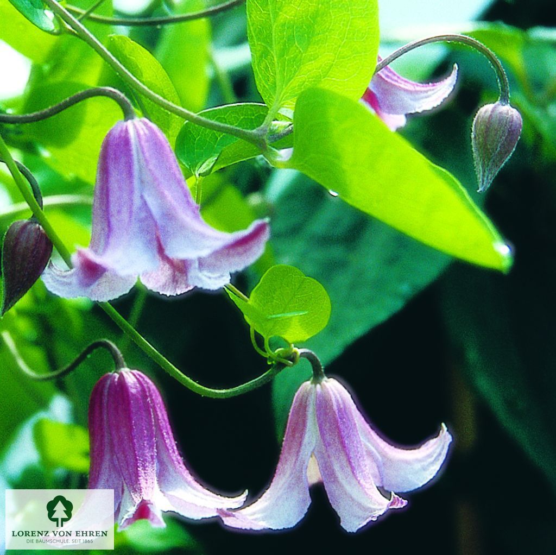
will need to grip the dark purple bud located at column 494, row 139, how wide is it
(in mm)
about 8mm
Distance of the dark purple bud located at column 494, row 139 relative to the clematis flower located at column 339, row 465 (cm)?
about 6.4cm
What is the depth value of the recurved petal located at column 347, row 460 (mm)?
about 226mm
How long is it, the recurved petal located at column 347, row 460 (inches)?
about 1.0in
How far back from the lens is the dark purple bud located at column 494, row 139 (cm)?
about 23.2cm
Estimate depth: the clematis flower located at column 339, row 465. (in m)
about 0.226m
